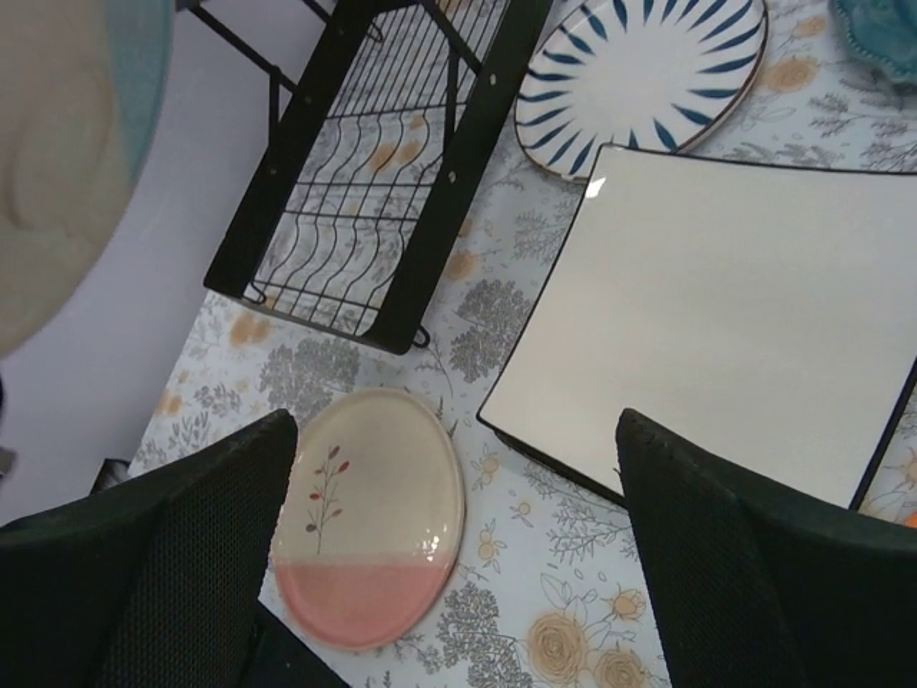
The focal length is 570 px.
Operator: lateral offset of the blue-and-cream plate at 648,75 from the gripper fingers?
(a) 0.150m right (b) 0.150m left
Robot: a
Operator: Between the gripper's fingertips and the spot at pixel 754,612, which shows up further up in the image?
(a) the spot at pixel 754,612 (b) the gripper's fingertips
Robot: b
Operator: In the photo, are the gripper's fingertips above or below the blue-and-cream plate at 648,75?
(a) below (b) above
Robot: a
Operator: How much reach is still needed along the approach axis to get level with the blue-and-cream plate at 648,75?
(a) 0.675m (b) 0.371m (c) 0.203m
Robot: b
